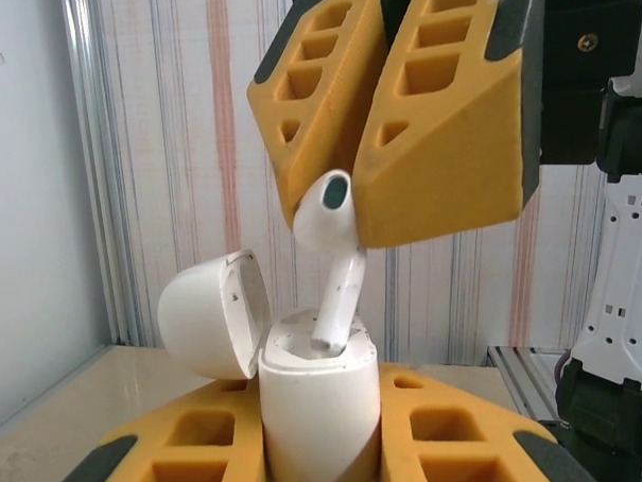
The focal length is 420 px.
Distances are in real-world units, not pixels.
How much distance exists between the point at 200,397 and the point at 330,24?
0.303 feet

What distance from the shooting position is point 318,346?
7.0cm

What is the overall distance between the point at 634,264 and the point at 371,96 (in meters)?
0.398

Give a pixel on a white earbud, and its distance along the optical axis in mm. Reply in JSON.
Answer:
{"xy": [336, 269], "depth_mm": 76}

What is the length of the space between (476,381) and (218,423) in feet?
2.227

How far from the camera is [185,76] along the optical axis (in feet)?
2.426

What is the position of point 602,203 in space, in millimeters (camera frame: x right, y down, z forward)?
(466, -62, 685)

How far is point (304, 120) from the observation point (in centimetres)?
8.3

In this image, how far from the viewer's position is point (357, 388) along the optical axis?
0.066 metres

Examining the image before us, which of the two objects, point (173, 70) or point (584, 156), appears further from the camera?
point (173, 70)

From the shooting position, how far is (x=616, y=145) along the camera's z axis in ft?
1.249

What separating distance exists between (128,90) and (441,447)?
33.42 inches

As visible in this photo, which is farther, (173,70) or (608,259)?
(173,70)

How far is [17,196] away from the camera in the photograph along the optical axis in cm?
68.8

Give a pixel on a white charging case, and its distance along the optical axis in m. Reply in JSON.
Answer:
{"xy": [321, 405], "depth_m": 0.063}

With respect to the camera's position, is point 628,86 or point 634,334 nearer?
point 628,86

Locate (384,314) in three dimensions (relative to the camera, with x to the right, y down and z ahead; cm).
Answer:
(12.0, 13.9, 78.7)

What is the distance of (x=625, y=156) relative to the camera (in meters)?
0.377

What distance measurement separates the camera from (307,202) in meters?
0.076
